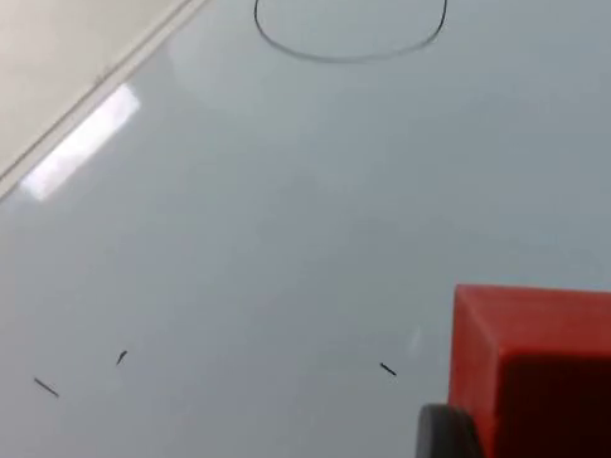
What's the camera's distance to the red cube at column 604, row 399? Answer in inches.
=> The camera is 3.5 in from the red cube at column 604, row 399.
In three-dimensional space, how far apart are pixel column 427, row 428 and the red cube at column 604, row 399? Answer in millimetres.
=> Somewhere around 26 mm.
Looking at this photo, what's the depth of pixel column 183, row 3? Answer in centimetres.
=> Pixel column 183, row 3 sits about 51.7 cm away.
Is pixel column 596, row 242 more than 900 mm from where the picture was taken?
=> no
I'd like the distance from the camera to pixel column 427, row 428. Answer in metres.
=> The camera is 0.107 m from pixel column 427, row 428.
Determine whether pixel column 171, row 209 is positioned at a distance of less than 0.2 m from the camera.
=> no
